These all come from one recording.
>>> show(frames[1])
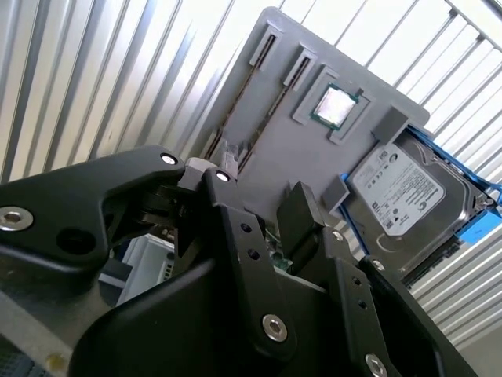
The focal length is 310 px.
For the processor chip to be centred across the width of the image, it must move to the left.
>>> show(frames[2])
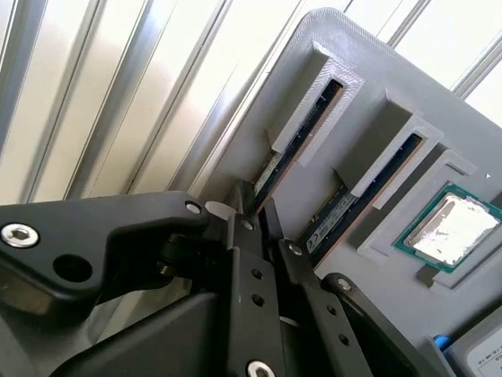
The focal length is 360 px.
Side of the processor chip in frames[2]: right.
